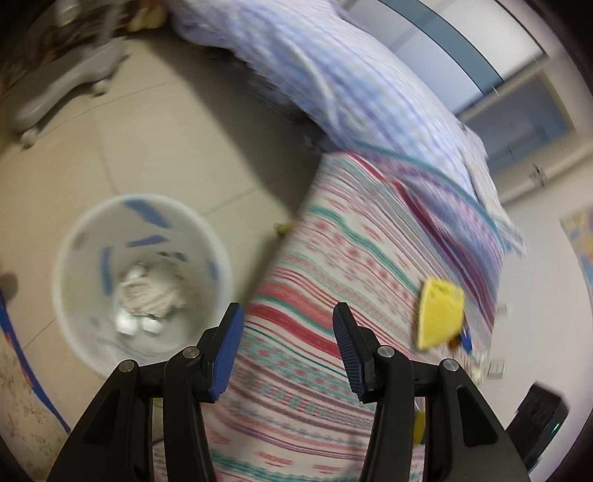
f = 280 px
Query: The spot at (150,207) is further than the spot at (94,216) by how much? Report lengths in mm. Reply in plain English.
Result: 43 millimeters farther.
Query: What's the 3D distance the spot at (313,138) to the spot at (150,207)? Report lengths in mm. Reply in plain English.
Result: 756 millimeters
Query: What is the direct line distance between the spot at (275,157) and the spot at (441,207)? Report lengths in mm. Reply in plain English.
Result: That's roughly 533 millimeters.
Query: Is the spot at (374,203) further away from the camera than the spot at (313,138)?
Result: no
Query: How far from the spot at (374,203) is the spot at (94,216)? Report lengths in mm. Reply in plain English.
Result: Around 372 millimeters.
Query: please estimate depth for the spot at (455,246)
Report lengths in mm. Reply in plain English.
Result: 396 millimeters.
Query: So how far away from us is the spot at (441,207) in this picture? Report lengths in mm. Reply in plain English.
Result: About 366 millimeters from the camera.
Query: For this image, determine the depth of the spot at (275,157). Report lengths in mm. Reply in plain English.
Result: Somewhere near 711 millimeters.
